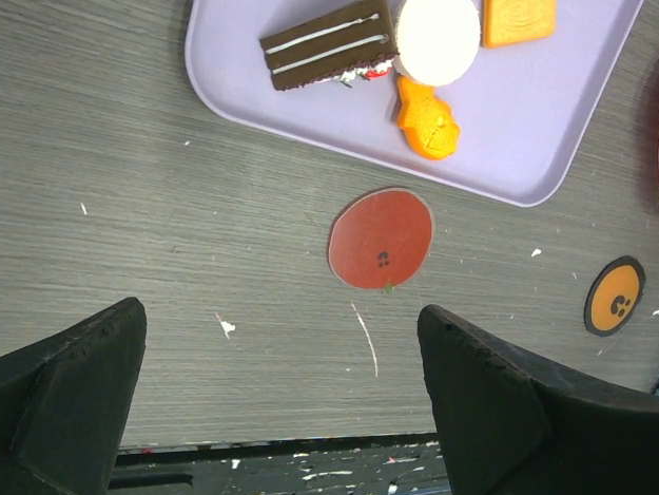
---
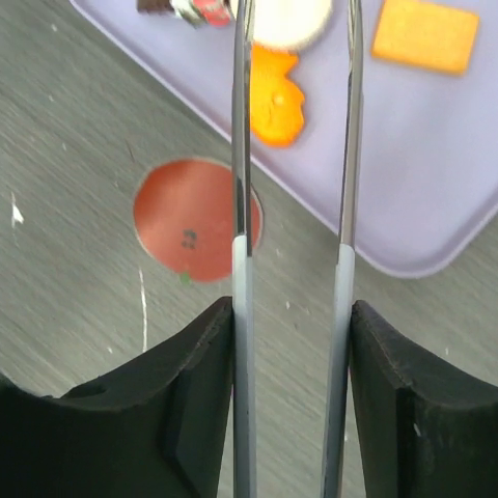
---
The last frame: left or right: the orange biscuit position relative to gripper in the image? right
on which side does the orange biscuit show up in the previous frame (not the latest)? right
